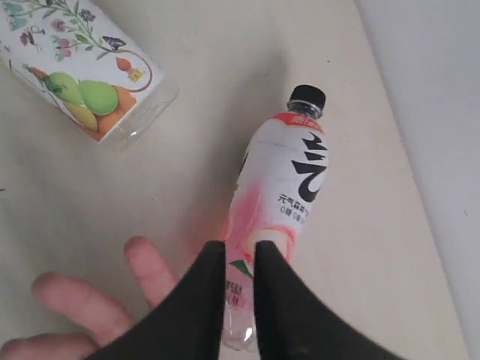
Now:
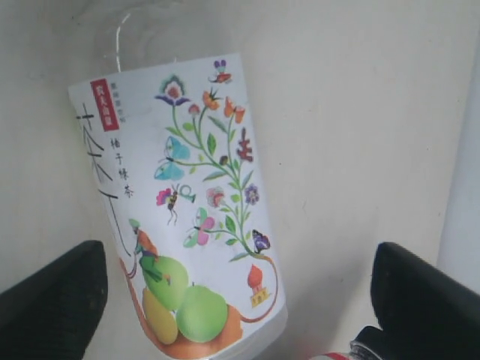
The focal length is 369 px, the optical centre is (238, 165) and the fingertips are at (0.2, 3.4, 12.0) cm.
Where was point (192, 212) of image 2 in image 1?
[48, 40]
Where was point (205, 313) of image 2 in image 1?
[100, 95]
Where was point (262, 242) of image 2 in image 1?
[116, 42]
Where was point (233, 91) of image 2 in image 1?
out of view
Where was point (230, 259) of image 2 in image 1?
[96, 59]
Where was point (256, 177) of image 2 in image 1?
[84, 4]
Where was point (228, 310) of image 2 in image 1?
[115, 89]
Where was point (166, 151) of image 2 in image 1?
[7, 12]
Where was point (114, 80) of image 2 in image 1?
out of view
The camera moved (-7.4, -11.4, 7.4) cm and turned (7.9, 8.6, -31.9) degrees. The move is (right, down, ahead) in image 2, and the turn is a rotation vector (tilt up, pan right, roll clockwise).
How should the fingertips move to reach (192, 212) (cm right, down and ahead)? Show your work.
In image 1: (48, 40)
Lens distortion: small
Corrected for the turn = (48, 40) rotated by (-7.9, -8.6, 31.9) degrees = (74, -11)
Shift in y = -11 - 212 = -223 px
Pixels from centre = -11 - 165 = -176 px
Depth = (focal length × move down - pixels from centre × move ahead) / shift = (369 × (-11.4) - (-176) × 7.4) / (-223) = (-4206.6 - (-1302.4)) / (-223) = -2904.2 / (-223) = 13.0 cm
Right of the camera = (x - centre x) × depth / focal length = (192 - 238) × 13.0 / 369 = -1.6 cm
Down from the camera = (y - centre y) × depth / focal length = (212 - 165) × 13.0 / 369 = 1.7 cm
Offset = (right, down, depth) - fingertips = (-1.6, 1.7, 13.0) - (0.2, 3.4, 12.0) = (-1.8, -1.7, 1.0) cm
Between the fingers? no
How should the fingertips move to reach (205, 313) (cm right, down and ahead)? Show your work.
In image 1: (100, 95)
Lens distortion: small
Corrected for the turn = (100, 95) rotated by (-7.9, -8.6, 31.9) degrees = (88, 63)
Shift in y = 63 - 313 = -250 px
Pixels from centre = 63 - 165 = -102 px
Depth = (focal length × move down - pixels from centre × move ahead) / shift = (369 × (-11.4) - (-102) × 7.4) / (-250) = (-4206.6 - (-754.8)) / (-250) = -3451.8 / (-250) = 13.8 cm
Right of the camera = (x - centre x) × depth / focal length = (205 - 238) × 13.8 / 369 = -1.2 cm
Down from the camera = (y - centre y) × depth / focal length = (313 - 165) × 13.8 / 369 = 5.5 cm
Offset = (right, down, depth) - fingertips = (-1.2, 5.5, 13.8) - (0.2, 3.4, 12.0) = (-1.4, 2.1, 1.8) cm
Between the fingers? no
